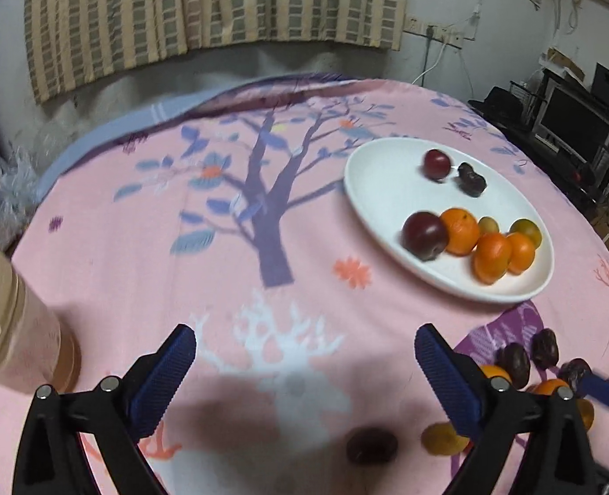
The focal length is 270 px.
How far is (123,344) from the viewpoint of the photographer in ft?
0.521

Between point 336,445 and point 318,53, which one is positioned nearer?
point 336,445

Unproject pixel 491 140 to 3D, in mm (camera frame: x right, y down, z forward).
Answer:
(396, -228, 440)

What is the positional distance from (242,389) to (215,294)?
2.97 inches

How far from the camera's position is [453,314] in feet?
0.623

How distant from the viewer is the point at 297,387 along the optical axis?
155 millimetres

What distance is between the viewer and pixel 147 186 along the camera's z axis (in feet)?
0.923

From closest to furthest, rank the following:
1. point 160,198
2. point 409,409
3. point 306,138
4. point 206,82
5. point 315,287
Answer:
point 409,409, point 315,287, point 160,198, point 306,138, point 206,82

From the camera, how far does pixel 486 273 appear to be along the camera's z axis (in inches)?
7.49

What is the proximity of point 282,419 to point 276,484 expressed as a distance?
1.72 inches

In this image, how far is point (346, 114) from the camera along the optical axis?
1.420 feet

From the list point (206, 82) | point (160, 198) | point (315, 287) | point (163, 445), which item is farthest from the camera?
point (206, 82)

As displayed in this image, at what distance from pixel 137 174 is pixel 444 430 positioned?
40.9 centimetres

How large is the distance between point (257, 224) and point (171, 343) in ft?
0.549

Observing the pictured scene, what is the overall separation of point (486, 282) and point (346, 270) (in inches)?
5.00

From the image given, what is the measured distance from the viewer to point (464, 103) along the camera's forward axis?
1056 mm

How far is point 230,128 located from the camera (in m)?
0.372

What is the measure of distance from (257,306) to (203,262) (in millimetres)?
63

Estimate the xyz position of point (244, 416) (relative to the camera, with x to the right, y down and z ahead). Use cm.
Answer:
(-3.7, 10.3, 14.0)

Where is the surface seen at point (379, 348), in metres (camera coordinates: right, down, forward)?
(0.052, 0.070, 0.173)

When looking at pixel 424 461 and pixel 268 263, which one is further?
pixel 268 263

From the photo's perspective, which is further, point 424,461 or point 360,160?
point 360,160

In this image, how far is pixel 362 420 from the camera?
0.141 metres
